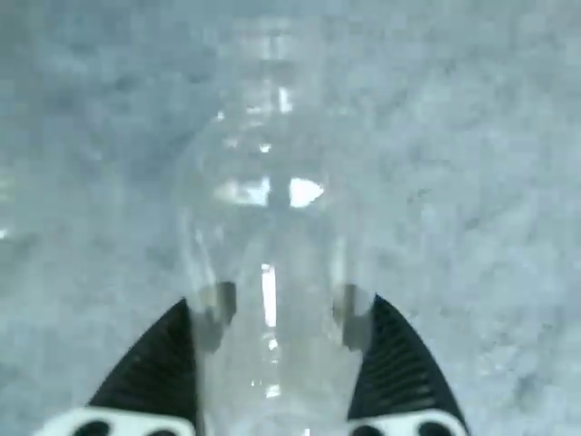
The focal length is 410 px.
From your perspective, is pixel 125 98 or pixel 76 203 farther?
pixel 76 203

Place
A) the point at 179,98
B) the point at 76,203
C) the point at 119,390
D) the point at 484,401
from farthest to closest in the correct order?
the point at 484,401
the point at 76,203
the point at 179,98
the point at 119,390

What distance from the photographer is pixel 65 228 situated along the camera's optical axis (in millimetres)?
150

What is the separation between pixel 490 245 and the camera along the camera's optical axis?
0.141 meters

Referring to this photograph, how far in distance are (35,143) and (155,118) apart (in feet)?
0.140

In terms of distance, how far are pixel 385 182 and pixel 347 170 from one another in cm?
1.4

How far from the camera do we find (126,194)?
141 millimetres

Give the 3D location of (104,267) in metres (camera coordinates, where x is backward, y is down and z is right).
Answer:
(-0.158, 0.019, -0.075)

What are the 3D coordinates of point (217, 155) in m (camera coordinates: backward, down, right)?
(-0.123, -0.019, -0.025)

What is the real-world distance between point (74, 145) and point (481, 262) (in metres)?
0.143

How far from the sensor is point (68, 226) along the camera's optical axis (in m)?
0.150

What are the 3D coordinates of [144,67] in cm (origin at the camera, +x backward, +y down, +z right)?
(-11.9, -4.4, -4.5)

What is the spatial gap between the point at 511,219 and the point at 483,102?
0.137ft

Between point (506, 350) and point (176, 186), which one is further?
point (506, 350)

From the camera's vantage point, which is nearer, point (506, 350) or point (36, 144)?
point (36, 144)

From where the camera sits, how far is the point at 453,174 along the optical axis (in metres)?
0.129

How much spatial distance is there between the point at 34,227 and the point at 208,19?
101 millimetres

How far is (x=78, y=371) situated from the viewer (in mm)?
189

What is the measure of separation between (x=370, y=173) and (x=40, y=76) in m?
0.105

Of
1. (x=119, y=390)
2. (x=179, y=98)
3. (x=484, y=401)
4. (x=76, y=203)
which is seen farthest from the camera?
(x=484, y=401)

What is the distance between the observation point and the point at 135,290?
16.3 centimetres

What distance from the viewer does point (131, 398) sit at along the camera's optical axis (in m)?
0.079

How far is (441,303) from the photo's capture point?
0.509ft
